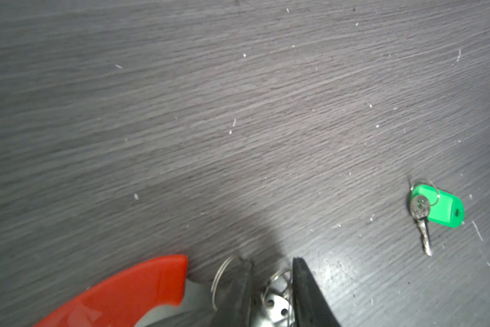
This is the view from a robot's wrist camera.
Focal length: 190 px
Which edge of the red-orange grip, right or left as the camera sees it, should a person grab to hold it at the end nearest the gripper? Right
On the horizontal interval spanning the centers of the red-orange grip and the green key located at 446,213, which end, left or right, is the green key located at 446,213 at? Right
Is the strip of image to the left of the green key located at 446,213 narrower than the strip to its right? No
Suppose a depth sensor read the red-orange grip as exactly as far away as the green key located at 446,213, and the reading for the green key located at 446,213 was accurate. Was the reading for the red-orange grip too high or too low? Too high
